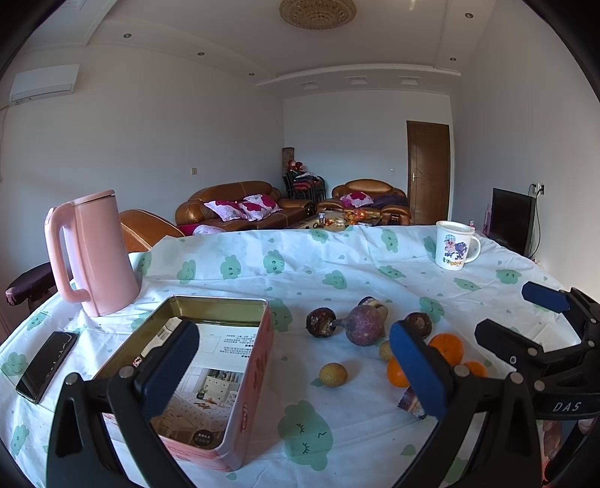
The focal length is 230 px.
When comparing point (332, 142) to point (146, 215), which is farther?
point (332, 142)

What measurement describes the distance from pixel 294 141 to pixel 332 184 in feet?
4.247

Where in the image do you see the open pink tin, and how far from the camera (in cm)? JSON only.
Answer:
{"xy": [259, 360], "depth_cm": 20.5}

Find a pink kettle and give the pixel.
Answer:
(91,256)

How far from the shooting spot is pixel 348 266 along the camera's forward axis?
0.458 meters

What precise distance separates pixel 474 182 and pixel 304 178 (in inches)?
120.17

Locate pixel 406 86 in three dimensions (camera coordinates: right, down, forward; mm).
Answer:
(2137, -3227, 3058)

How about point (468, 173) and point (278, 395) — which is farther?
point (468, 173)

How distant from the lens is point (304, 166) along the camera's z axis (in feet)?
14.805

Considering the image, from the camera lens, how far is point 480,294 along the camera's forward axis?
324 mm

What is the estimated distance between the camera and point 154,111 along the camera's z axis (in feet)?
6.368

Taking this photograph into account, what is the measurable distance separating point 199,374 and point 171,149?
292.9 centimetres

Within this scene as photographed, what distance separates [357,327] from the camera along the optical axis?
9.36 inches

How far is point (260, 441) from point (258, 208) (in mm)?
3012

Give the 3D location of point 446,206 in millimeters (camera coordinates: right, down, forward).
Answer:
(2980, -985, 3666)

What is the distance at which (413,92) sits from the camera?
3.164 m

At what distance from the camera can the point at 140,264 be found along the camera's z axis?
0.440 meters

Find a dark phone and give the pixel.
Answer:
(47, 366)

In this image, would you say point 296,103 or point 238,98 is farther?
point 296,103

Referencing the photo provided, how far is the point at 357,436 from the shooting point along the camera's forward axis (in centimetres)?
14.4
